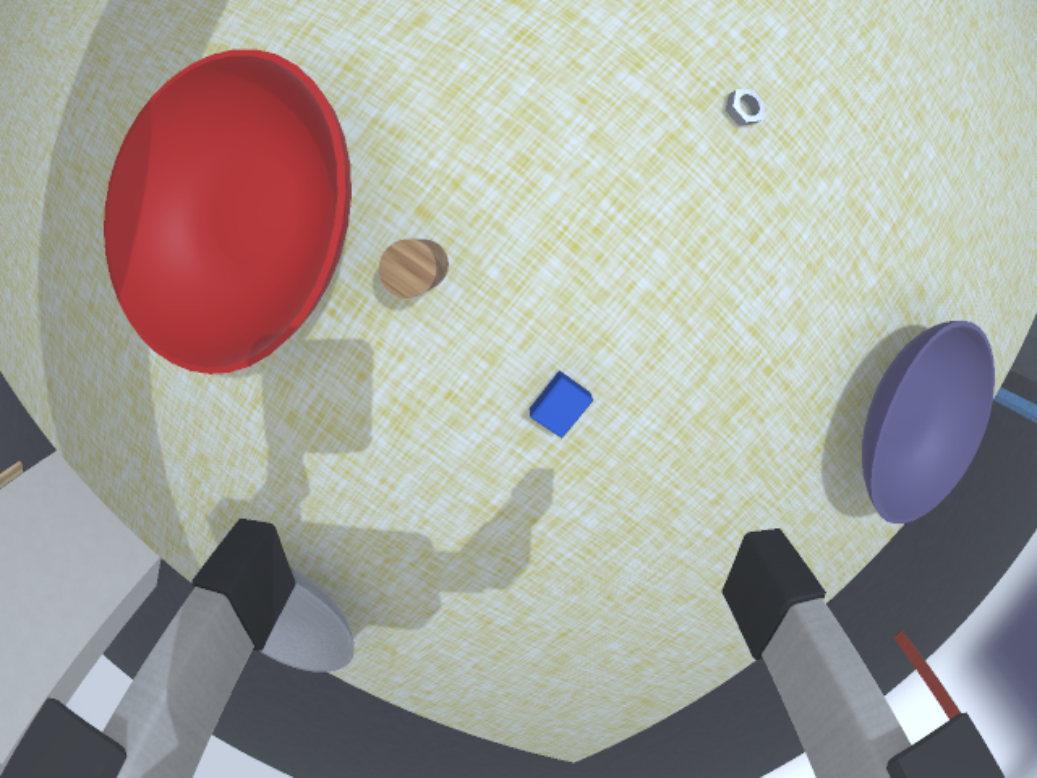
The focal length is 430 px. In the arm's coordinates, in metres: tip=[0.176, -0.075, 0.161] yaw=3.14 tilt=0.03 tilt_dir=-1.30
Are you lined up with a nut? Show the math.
Nut: pixel (752, 104)
Spot straight below the gripper: (514, 383)
Offset right in the image ≈ 0.107 m
Offset up in the image ≈ 0.140 m
Image right, in the arm's axes = (cos(yaw), sin(yaw)) = (cos(3.14), sin(3.14)) = (-1.000, 0.002)
Image up, in the arm's axes = (-sin(yaw), cos(yaw)) = (-0.002, -1.000)
Move = offset right * image right + offset up * image up = 0.107 * (-1.000, 0.002) + 0.140 * (-0.002, -1.000) = (-0.107, -0.140) m
Target = tip + move = (0.176, -0.075) + (-0.107, -0.140) = (0.069, -0.215) m
Length of the move = sqrt((-0.107)^2 + (-0.140)^2) = 0.176 m
Lined up (within 0.02 m)? 0.176 >= 0.02, so no
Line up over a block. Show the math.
Block: pixel (561, 404)
Spot straight below the gripper: (514, 383)
Offset right in the image ≈ 0.021 m
Offset up in the image ≈ -0.005 m
Image right, in the arm's axes = (cos(yaw), sin(yaw)) = (cos(3.14), sin(3.14)) = (-1.000, 0.002)
Image up, in the arm's axes = (-sin(yaw), cos(yaw)) = (-0.002, -1.000)
Move = offset right * image right + offset up * image up = 0.021 * (-1.000, 0.002) + (-0.005) * (-0.002, -1.000) = (-0.021, 0.005) m
Target = tip + move = (0.176, -0.075) + (-0.021, 0.005) = (0.155, -0.070) m
Length of the move = sqrt((-0.021)^2 + 0.005^2) = 0.022 m
Lined up before the move (within 0.02 m)? 0.022 >= 0.02, so no
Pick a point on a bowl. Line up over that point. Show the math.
Bowl: pixel (227, 209)
Spot straight below the gripper: (514, 383)
Offset right in the image ≈ -0.141 m
Offset up in the image ≈ 0.088 m
Image right, in the arm's axes = (cos(yaw), sin(yaw)) = (cos(3.14), sin(3.14)) = (-1.000, 0.002)
Image up, in the arm's axes = (-sin(yaw), cos(yaw)) = (-0.002, -1.000)
Move = offset right * image right + offset up * image up = -0.141 * (-1.000, 0.002) + 0.088 * (-0.002, -1.000) = (0.141, -0.088) m
Target = tip + move = (0.176, -0.075) + (0.141, -0.088) = (0.317, -0.163) m
Length of the move = sqrt(0.141^2 + (-0.088)^2) = 0.166 m
Lined up before the move (within 0.02 m)? 0.166 >= 0.02, so no
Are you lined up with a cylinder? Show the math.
Cylinder: pixel (412, 268)
Spot straight below the gripper: (514, 383)
Offset right in the image ≈ -0.039 m
Offset up in the image ≈ 0.054 m
Image right, in the arm's axes = (cos(yaw), sin(yaw)) = (cos(3.14), sin(3.14)) = (-1.000, 0.002)
Image up, in the arm's axes = (-sin(yaw), cos(yaw)) = (-0.002, -1.000)
Move = offset right * image right + offset up * image up = -0.039 * (-1.000, 0.002) + 0.054 * (-0.002, -1.000) = (0.039, -0.054) m
Target = tip + move = (0.176, -0.075) + (0.039, -0.054) = (0.215, -0.129) m
Length of the move = sqrt(0.039^2 + (-0.054)^2) = 0.067 m
Lined up (within 0.02 m)? 0.067 >= 0.02, so no
